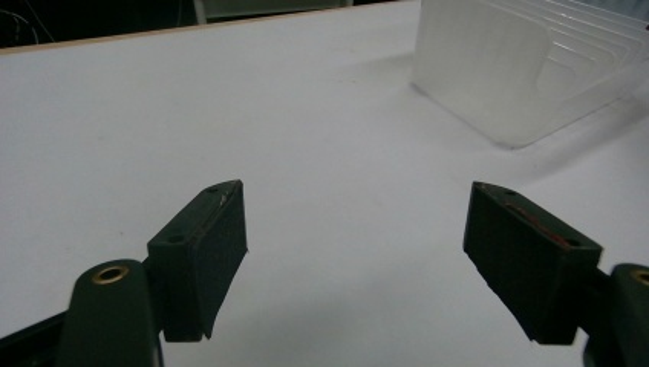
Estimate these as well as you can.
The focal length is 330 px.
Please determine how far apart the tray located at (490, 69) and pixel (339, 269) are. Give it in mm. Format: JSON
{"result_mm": 183}

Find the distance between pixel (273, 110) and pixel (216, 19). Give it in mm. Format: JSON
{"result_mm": 1604}

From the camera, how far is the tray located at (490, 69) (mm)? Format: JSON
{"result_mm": 241}

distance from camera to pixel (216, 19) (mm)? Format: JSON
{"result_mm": 1619}

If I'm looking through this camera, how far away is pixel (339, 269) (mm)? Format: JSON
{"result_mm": 182}

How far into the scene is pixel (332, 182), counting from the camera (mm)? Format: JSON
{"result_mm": 228}

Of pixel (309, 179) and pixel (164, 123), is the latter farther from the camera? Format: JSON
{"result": true}

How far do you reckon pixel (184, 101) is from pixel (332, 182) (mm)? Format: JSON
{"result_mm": 158}

